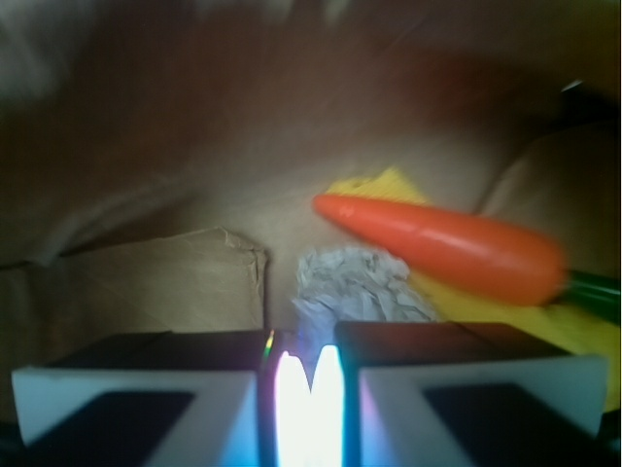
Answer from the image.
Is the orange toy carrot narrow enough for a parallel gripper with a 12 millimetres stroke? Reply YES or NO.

NO

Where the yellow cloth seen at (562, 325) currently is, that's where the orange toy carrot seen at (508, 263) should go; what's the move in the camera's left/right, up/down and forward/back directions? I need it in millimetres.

31 right / 26 down / 9 forward

